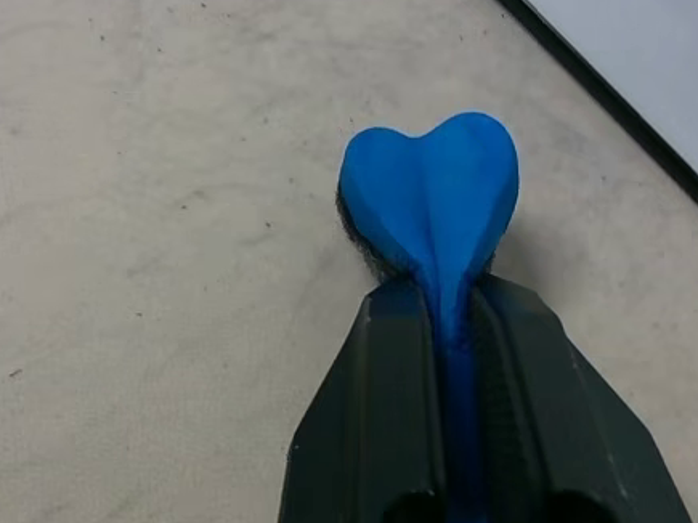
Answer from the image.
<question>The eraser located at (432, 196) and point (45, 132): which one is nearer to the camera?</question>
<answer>the eraser located at (432, 196)</answer>
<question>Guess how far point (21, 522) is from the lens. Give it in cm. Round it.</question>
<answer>approx. 10 centimeters</answer>
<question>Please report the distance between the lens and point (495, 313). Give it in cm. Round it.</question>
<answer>approx. 8 centimeters</answer>
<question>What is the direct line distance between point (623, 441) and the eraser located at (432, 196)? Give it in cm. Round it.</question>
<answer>approx. 5 centimeters</answer>
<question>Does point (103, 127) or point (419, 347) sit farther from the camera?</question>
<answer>point (103, 127)</answer>
